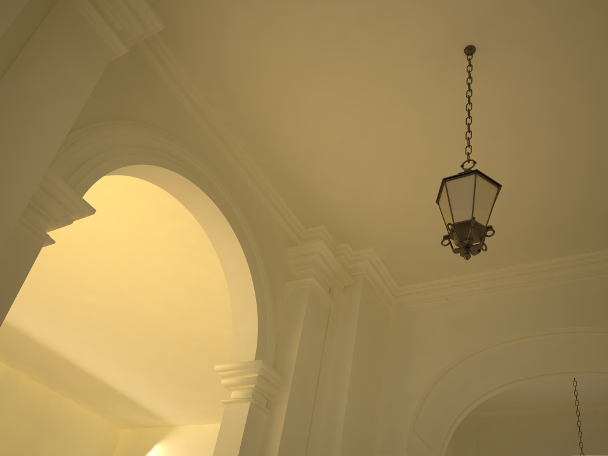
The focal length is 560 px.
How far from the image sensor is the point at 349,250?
26.5 ft

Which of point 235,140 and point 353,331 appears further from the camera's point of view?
point 353,331

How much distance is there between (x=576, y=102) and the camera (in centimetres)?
589

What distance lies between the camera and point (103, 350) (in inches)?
488

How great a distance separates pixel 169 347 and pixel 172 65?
706 centimetres

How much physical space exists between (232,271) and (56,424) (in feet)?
36.5

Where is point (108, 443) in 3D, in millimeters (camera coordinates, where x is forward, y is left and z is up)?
(16028, 5923, -6455)

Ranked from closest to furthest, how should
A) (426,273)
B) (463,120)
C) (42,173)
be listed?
1. (42,173)
2. (463,120)
3. (426,273)

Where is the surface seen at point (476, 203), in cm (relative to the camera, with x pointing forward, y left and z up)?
(417, -125, 17)

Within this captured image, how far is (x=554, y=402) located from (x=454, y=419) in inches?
142

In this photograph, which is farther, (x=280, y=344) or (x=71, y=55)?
(x=280, y=344)

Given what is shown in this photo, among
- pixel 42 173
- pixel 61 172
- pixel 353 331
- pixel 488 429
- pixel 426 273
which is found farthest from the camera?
pixel 488 429

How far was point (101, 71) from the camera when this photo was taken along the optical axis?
4.95 m

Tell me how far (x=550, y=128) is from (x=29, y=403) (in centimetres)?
1401

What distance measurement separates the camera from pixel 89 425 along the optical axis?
616 inches

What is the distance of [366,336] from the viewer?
7698 millimetres

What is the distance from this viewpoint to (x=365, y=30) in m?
5.71

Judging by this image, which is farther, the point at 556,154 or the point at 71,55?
the point at 556,154

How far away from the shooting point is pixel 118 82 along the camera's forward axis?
560cm

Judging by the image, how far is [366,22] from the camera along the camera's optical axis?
5648 millimetres

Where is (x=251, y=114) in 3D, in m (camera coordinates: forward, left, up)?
(6.65, 0.60, 1.28)

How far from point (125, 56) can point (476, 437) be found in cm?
961

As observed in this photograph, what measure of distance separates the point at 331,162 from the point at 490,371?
12.6ft
